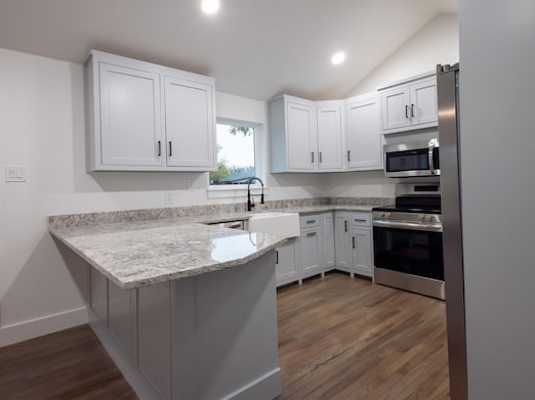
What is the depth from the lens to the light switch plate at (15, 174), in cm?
240.6
